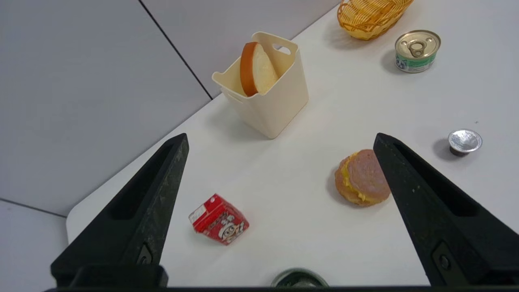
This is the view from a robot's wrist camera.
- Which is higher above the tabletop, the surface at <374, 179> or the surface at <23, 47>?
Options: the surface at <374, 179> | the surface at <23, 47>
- the surface at <23, 47>
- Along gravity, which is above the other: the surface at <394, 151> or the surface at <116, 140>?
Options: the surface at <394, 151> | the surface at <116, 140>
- the surface at <394, 151>
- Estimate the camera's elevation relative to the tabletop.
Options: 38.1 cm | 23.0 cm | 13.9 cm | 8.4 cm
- 38.1 cm
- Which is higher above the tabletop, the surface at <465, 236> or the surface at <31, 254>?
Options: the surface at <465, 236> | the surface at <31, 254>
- the surface at <465, 236>
